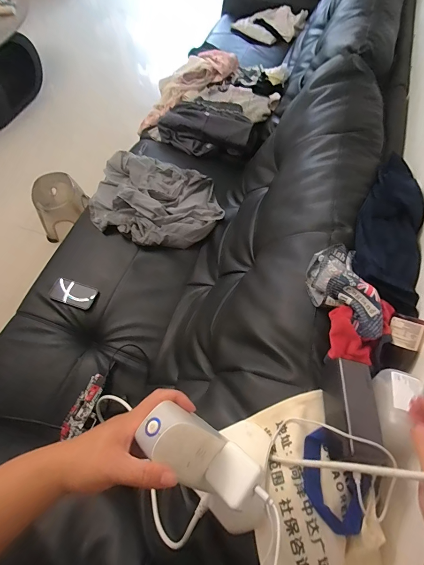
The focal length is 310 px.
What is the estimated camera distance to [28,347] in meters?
1.021

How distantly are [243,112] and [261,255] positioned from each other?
0.969 metres

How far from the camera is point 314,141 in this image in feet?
2.776

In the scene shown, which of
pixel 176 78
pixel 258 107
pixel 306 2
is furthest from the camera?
pixel 306 2

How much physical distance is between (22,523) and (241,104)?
5.287 feet

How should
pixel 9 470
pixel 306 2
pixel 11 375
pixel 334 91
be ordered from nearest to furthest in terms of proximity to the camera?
pixel 9 470 < pixel 334 91 < pixel 11 375 < pixel 306 2

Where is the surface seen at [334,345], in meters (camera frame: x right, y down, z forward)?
(0.193, 0.100, 0.493)

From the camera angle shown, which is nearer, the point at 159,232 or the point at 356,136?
the point at 356,136

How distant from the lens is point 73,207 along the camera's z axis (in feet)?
5.747

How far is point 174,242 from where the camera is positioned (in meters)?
1.167

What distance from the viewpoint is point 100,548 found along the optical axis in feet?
1.964

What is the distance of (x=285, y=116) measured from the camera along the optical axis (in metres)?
1.039

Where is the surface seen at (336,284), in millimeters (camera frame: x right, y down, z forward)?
(207, 4, 519)

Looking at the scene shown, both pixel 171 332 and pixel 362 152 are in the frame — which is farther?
pixel 171 332

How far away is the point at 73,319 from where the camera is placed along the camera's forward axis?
1.069 m

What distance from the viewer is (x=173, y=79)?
5.466ft

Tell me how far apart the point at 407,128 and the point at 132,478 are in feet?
3.576

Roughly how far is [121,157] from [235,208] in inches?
22.34

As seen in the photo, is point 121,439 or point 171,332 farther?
point 171,332

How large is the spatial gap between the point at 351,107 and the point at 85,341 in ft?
3.430

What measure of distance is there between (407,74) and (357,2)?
543 mm

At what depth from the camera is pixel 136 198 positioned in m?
1.228

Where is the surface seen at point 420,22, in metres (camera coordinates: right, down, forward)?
(0.813, -1.017, 1.223)
